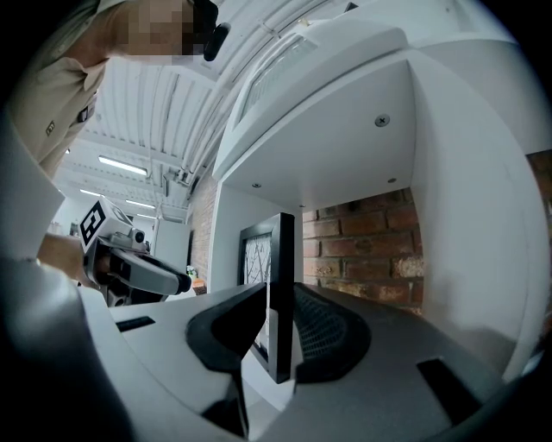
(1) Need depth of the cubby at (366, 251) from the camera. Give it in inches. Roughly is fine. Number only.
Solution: 11
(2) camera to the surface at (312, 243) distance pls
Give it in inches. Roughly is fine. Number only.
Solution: 16
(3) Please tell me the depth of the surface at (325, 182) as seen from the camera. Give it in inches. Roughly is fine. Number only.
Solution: 8
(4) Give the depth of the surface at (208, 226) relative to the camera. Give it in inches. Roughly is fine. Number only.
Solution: 52
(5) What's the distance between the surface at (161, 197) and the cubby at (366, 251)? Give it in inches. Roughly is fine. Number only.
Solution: 198
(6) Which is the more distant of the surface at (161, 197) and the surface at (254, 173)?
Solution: surface at (161, 197)
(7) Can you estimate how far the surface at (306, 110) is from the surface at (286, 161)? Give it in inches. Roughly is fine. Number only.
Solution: 3
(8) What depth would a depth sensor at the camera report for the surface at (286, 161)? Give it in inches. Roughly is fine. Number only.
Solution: 6
